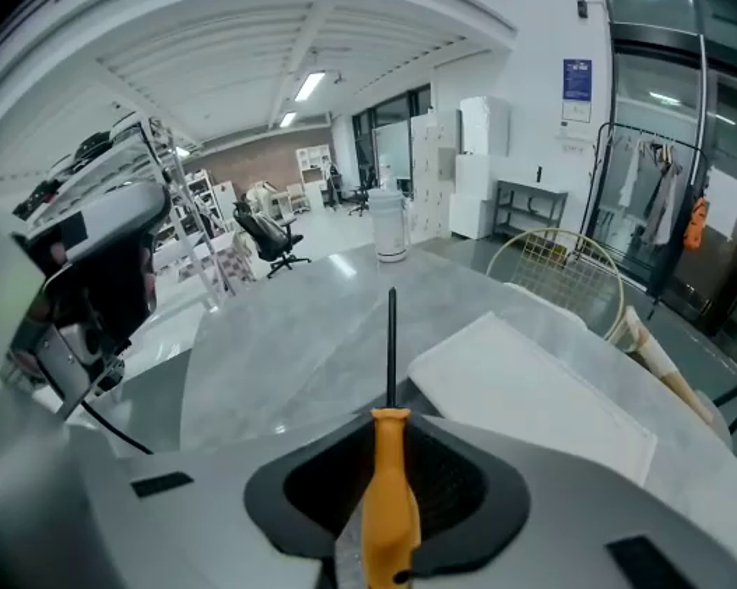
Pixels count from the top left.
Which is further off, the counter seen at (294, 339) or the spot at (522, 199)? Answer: The spot at (522, 199) sits farther back.
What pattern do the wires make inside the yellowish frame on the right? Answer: A grid
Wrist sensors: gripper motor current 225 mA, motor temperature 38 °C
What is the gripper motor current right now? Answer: The gripper motor current is 225 mA.
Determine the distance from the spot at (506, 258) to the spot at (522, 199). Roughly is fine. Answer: The distance is about 3 ft.
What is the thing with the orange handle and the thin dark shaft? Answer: A screwdriver
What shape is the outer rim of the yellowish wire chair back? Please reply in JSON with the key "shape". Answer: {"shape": "round"}
